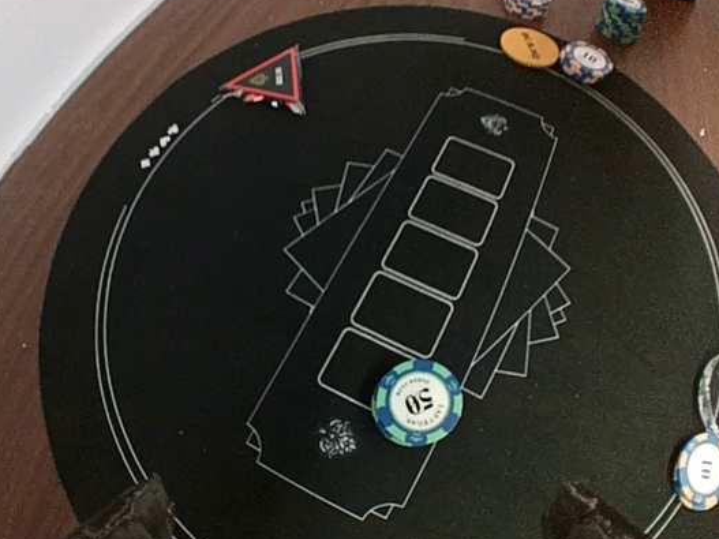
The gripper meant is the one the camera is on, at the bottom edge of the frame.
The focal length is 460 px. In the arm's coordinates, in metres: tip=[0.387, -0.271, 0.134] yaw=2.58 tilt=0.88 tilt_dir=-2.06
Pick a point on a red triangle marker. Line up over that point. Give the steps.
Red triangle marker: pixel (273, 82)
Going straight down, the gripper lands at: (378, 500)
Gap right in the image ≈ -0.070 m
Gap up in the image ≈ 0.261 m
Image right, in the arm's axes = (cos(yaw), sin(yaw)) = (cos(2.58), sin(2.58)) = (-0.846, 0.533)
Image up, in the arm's axes = (-sin(yaw), cos(yaw)) = (-0.533, -0.846)
Move = gap right · image right + gap up · image up = -0.070 · (-0.846, 0.533) + 0.261 · (-0.533, -0.846) = (-0.080, -0.258) m
Goal = tip + move = (0.387, -0.271) + (-0.080, -0.258) = (0.307, -0.529) m
Distance to move = √((-0.080)² + (-0.258)²) = 0.270 m
Lined up to begin with (within 0.02 m)? 0.270 ≥ 0.02, so no
